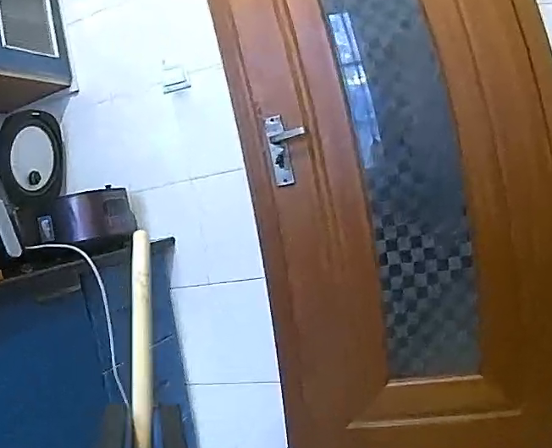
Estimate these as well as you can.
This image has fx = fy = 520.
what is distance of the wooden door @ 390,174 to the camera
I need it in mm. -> 1286 mm
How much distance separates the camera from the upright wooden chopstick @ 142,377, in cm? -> 12.1 cm
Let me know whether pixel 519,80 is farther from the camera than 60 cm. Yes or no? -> yes
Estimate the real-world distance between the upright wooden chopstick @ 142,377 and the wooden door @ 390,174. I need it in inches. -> 48.0 in
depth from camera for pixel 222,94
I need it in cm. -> 139.5 cm
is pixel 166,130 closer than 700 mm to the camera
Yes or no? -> no
